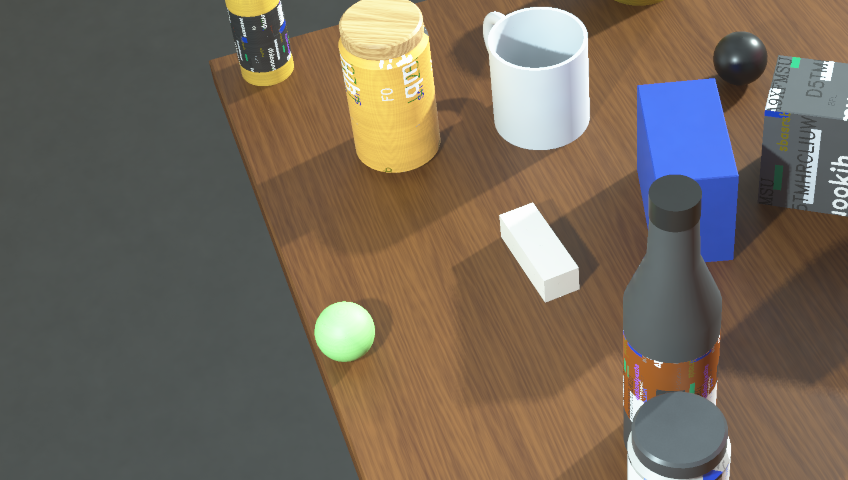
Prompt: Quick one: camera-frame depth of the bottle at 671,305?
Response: 95 cm

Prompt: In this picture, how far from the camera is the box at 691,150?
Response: 115 cm

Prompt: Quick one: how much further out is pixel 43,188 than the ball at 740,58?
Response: 96 cm

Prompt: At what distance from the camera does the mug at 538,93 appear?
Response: 124 cm

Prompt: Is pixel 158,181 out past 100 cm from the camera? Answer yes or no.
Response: Yes

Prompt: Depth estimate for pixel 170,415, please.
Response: 195 cm

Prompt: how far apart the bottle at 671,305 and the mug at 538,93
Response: 33 cm

